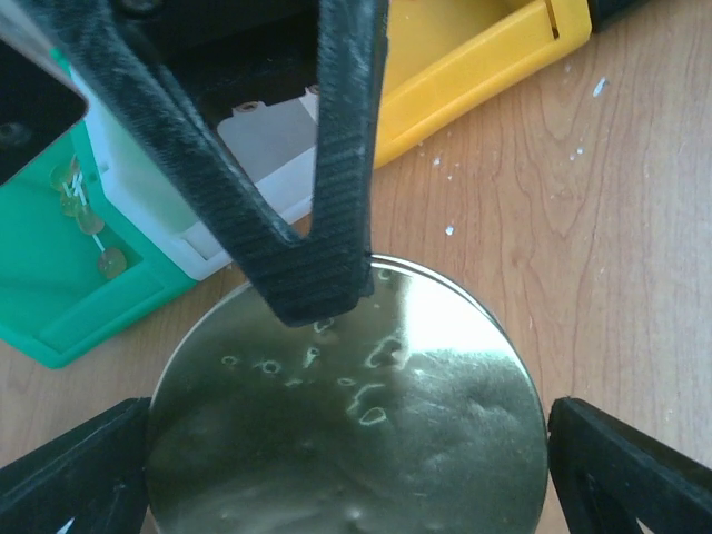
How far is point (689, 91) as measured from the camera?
0.209 m

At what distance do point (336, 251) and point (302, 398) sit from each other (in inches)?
1.18

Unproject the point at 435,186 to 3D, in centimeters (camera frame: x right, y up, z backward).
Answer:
(4.7, 4.6, -24.4)

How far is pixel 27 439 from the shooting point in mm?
315

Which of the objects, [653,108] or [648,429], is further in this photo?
[653,108]

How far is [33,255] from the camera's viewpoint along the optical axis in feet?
0.965

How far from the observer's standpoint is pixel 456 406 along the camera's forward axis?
0.086m

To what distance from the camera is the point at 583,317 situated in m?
0.207

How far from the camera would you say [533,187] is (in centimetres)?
22.6

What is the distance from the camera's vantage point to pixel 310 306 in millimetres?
82

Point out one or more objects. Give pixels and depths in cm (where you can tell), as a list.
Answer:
- white bin (267, 150): 28.3 cm
- green bin (83, 213)
- lid (345, 422): 8.5 cm

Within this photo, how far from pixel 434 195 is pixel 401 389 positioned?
6.84 inches

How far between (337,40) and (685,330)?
203 millimetres

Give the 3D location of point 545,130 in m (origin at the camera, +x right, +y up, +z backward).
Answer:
(0.102, 0.073, -0.228)

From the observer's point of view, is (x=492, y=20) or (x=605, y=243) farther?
(x=492, y=20)

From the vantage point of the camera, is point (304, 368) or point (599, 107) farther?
point (599, 107)

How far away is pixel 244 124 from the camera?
29.4cm

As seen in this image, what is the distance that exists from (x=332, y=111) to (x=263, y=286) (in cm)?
3.4
